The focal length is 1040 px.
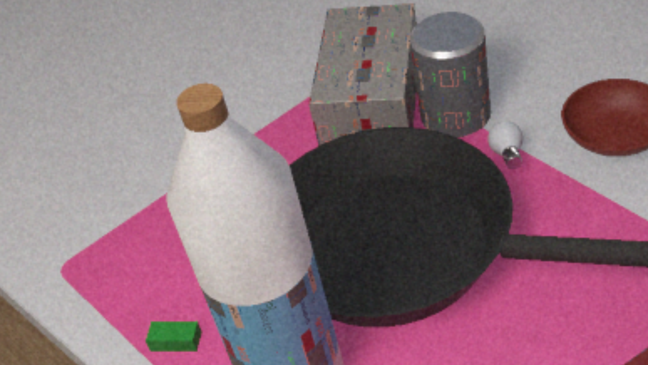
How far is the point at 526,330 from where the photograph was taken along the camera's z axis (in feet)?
2.891

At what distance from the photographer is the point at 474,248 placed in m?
0.954

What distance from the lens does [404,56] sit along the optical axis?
1.081 m

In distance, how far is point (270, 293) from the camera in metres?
0.747

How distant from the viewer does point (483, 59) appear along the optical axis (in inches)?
40.24

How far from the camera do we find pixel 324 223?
1012 millimetres

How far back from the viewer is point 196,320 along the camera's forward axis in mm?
957

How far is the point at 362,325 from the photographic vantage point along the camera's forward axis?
0.909 metres

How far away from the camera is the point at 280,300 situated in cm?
75.5
